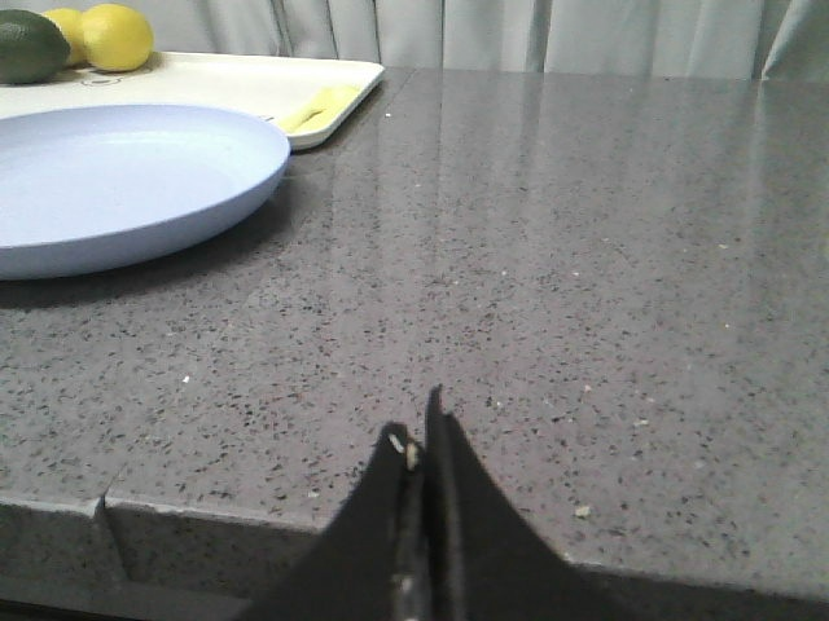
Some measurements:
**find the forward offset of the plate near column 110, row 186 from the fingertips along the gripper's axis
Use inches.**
11.5in.

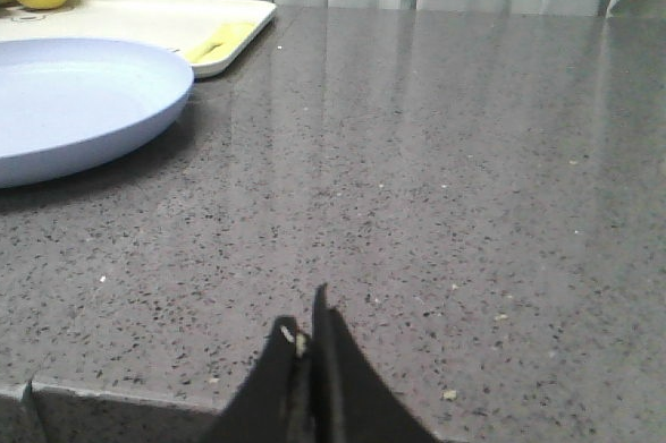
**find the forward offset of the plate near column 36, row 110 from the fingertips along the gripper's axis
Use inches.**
11.5in.

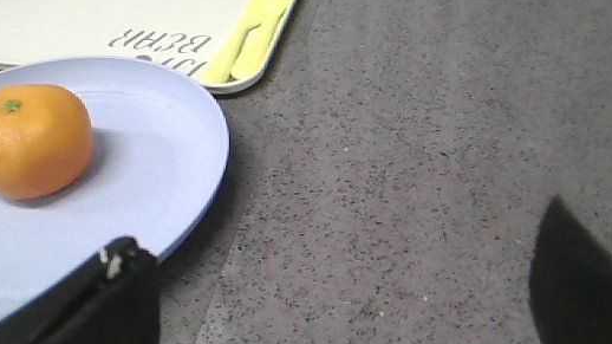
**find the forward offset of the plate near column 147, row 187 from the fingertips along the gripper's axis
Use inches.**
9.3in.

